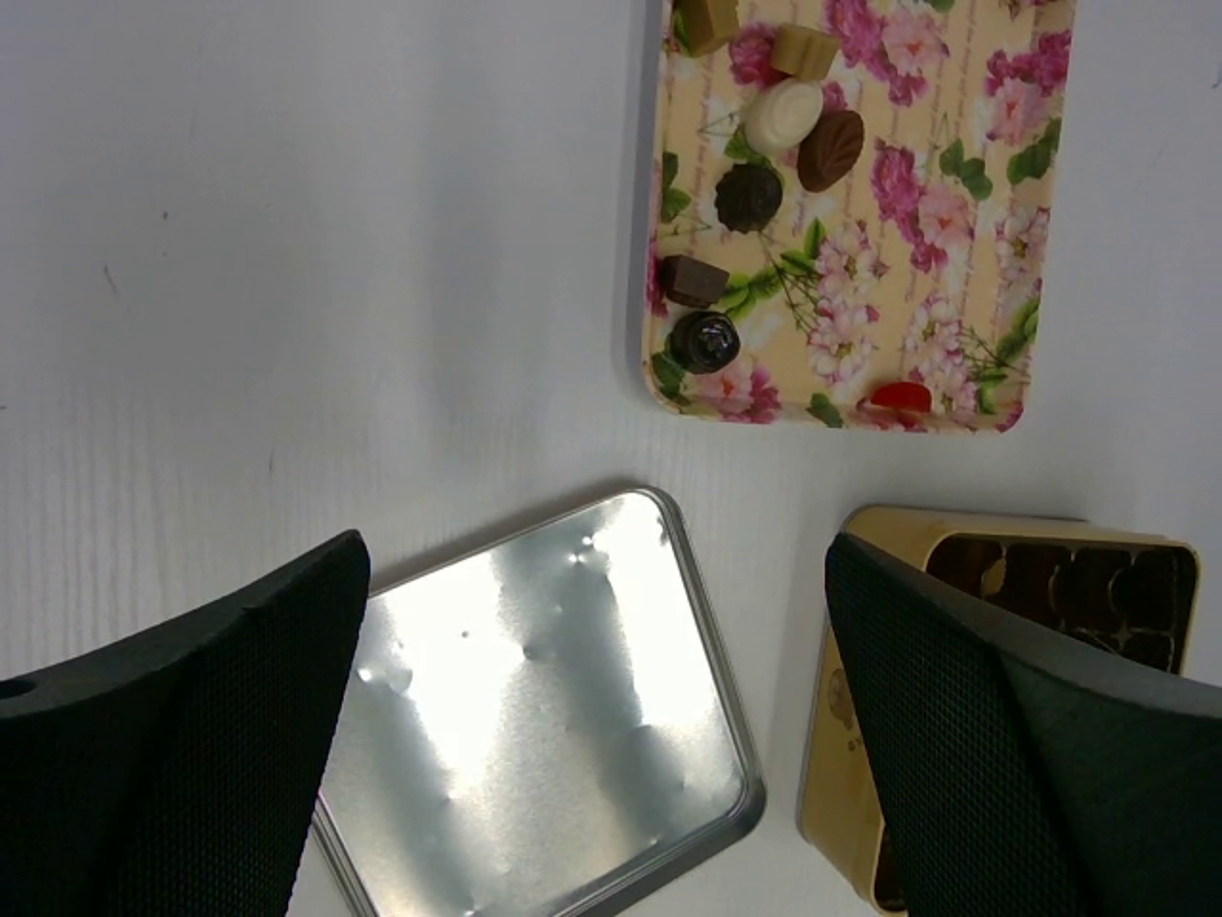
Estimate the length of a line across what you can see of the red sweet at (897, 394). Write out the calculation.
Actual size ≈ 3.1 cm
Opposite edges: (872, 392), (933, 399)
Size in the image = √((933 − 872)² + (399 − 392)²) = 61 px
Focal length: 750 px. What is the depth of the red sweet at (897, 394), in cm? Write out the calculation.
Distance = focal length × actual size ÷ size in the image = 750 × 3.1 ÷ 61 = 38.1 cm
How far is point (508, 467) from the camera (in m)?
0.31
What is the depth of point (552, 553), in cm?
31.8
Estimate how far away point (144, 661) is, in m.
0.09
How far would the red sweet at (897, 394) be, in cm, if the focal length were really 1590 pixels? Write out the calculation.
Distance = focal length × actual size ÷ size in the image = 1590 × 3.1 ÷ 61 = 80.8 cm
